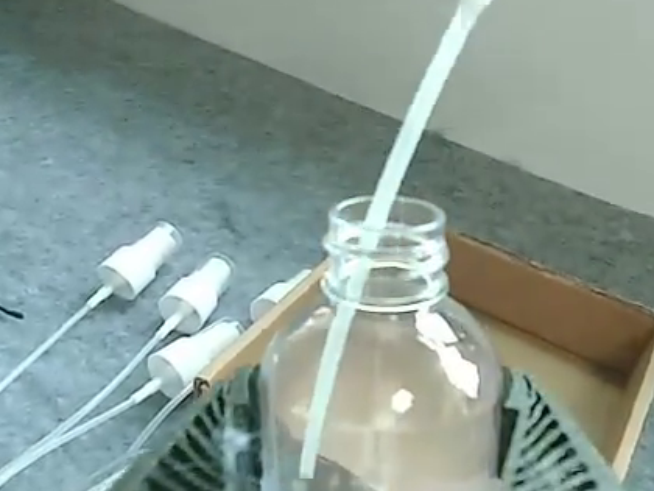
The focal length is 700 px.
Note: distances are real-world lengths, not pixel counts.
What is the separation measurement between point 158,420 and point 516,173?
0.307 m

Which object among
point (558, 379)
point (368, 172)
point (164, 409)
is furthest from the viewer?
point (368, 172)

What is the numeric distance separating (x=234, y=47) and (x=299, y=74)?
7.1cm

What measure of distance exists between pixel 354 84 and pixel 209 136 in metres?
0.129

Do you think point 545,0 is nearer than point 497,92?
Yes

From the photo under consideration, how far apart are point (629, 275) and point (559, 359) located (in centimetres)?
9.9

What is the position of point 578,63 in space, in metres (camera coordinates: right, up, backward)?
(0.162, 0.118, -0.440)

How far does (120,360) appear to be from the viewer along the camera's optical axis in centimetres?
33.0

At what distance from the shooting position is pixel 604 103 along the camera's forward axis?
441 millimetres

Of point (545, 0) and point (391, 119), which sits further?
point (391, 119)

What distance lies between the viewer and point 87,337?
34.1cm

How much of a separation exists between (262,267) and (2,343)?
127 mm

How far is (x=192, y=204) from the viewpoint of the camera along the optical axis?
1.421 feet

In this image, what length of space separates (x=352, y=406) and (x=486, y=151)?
0.436 metres

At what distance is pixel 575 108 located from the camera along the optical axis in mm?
455

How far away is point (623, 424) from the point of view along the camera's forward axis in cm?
27.0

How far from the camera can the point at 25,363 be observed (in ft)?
1.062

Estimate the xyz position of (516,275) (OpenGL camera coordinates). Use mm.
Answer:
(96, -15, -349)

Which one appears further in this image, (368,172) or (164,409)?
(368,172)

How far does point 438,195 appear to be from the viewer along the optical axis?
462 millimetres

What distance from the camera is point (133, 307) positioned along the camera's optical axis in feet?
1.177

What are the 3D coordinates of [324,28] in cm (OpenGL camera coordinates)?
(-0.1, 16.8, -55.2)

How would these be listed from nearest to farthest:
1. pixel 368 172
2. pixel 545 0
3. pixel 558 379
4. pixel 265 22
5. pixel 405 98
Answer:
pixel 558 379
pixel 545 0
pixel 368 172
pixel 405 98
pixel 265 22
